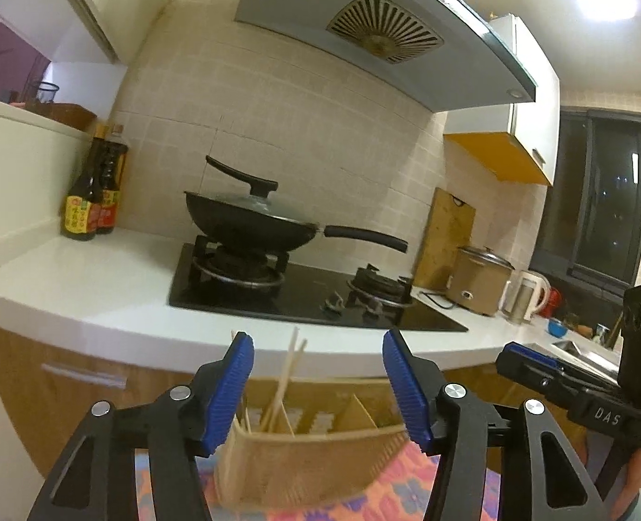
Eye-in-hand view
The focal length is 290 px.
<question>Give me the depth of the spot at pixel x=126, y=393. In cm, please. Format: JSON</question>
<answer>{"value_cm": 30.1}</answer>
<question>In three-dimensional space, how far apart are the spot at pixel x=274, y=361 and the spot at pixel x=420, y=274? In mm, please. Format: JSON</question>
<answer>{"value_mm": 971}</answer>
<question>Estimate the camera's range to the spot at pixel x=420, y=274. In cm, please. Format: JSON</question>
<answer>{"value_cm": 119.4}</answer>
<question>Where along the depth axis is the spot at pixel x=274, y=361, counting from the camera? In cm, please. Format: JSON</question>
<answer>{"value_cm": 36.6}</answer>
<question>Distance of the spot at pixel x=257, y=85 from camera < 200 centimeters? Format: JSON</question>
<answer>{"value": true}</answer>
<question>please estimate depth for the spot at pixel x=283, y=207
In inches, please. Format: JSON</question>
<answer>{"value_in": 23.7}</answer>
